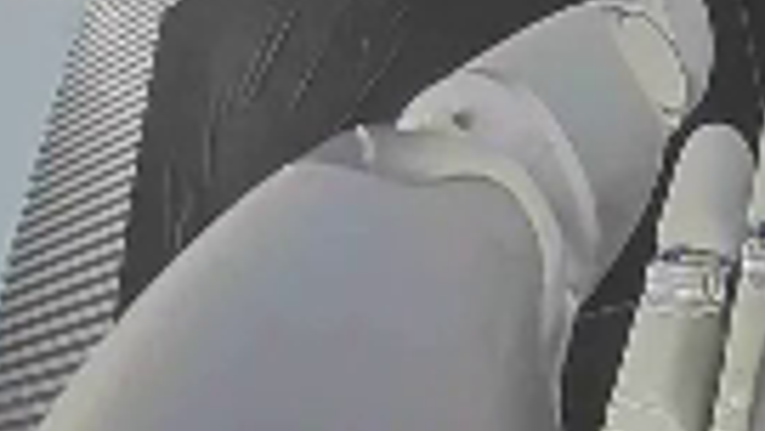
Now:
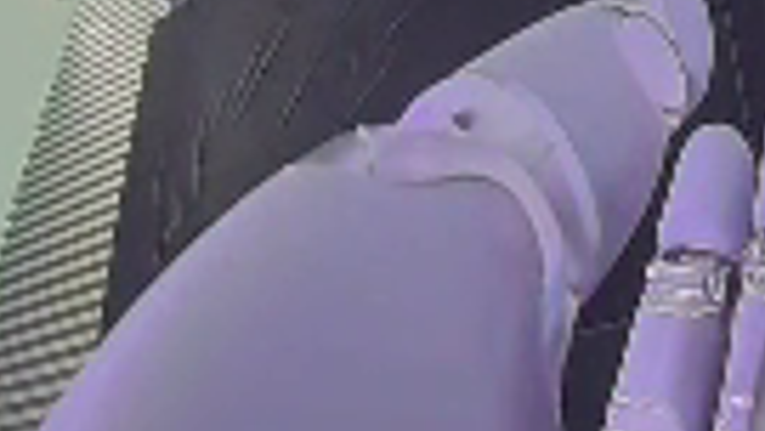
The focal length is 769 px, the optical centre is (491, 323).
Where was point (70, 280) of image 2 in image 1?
[84, 271]
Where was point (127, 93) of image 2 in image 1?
[138, 83]
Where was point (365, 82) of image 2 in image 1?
[375, 66]
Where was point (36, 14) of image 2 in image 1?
[46, 7]
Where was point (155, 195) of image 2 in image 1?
[167, 185]
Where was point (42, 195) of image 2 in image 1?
[54, 188]
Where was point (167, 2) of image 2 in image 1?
out of view
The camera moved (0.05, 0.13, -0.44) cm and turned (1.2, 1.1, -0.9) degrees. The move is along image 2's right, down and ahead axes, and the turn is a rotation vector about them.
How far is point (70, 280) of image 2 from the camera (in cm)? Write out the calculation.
Same point in image 1: (84, 271)
Lens distortion: too large to triangulate
Depth ≈ 120.9 cm
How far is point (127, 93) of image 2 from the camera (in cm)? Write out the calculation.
Same point in image 1: (138, 83)
Lens distortion: too large to triangulate
Depth ≈ 135.7 cm
